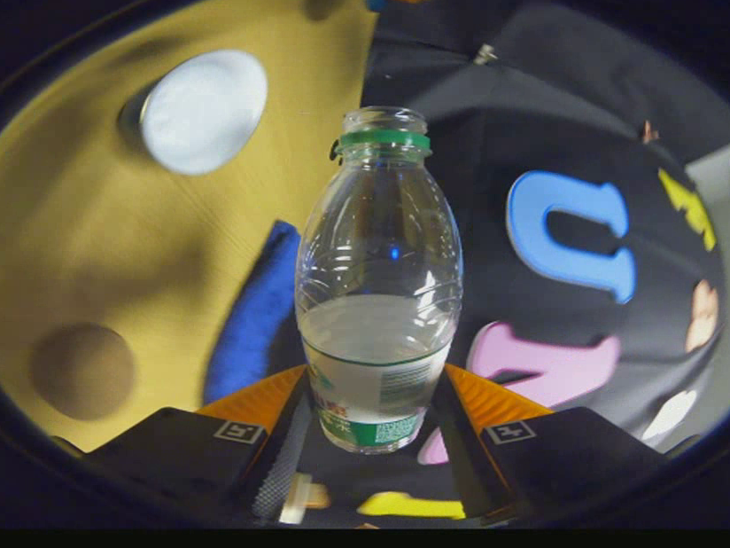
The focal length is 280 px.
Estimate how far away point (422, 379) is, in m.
0.101
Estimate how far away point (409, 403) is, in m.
0.105
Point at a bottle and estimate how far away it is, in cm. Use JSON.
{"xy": [379, 265], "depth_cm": 8.6}
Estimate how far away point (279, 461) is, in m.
0.063
